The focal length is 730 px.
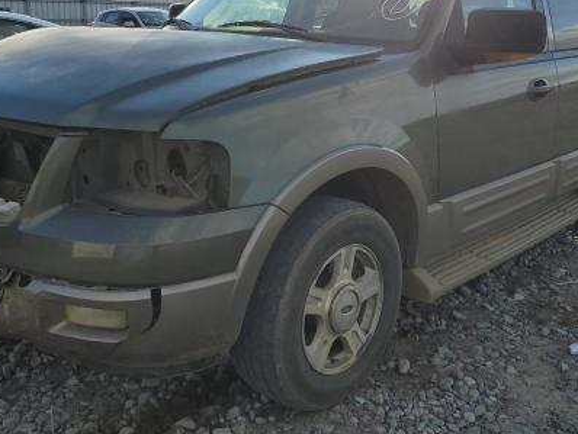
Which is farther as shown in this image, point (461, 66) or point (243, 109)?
point (461, 66)

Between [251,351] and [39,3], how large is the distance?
2872 centimetres

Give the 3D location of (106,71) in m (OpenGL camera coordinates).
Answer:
(-0.63, 0.50, -2.53)

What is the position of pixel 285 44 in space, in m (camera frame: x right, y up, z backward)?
(-0.02, 0.72, -3.04)

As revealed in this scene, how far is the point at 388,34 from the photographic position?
321cm

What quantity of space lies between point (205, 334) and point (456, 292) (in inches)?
82.3

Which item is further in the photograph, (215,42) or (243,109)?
(215,42)

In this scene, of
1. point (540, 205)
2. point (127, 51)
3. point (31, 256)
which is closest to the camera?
point (31, 256)

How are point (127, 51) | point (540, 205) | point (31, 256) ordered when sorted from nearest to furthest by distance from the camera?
1. point (31, 256)
2. point (127, 51)
3. point (540, 205)

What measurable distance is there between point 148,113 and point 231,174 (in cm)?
32

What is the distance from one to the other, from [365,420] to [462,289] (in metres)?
1.47

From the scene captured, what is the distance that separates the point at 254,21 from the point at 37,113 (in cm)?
150

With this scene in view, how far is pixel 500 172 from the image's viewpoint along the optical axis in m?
3.57

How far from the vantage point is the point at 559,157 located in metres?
4.11

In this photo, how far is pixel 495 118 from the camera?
3.43m

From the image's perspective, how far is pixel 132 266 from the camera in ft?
7.32

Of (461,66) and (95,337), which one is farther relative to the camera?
(461,66)

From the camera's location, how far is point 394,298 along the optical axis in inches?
119

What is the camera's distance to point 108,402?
2.98m

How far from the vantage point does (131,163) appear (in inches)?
94.1

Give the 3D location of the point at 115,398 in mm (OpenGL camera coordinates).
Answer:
(-692, -724, -3005)

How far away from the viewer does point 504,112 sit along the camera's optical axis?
3484 mm

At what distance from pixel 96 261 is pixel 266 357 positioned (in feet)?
2.35
